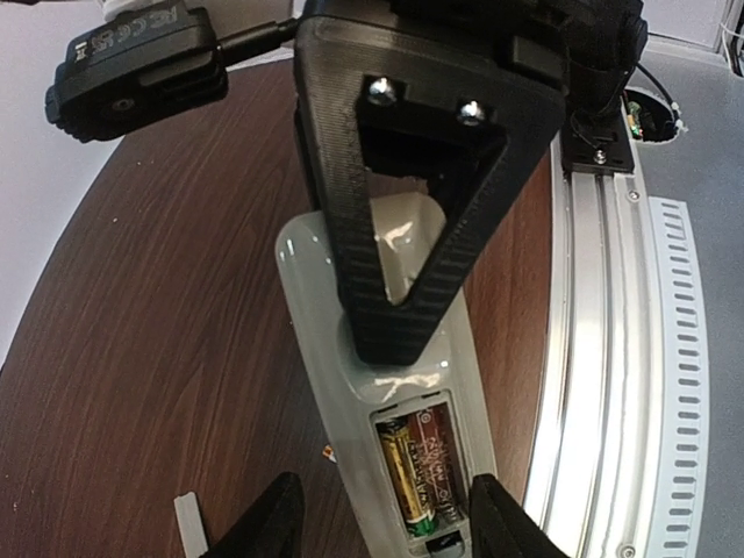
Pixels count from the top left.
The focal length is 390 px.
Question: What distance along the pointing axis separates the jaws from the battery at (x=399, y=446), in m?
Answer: It's 0.014 meters.

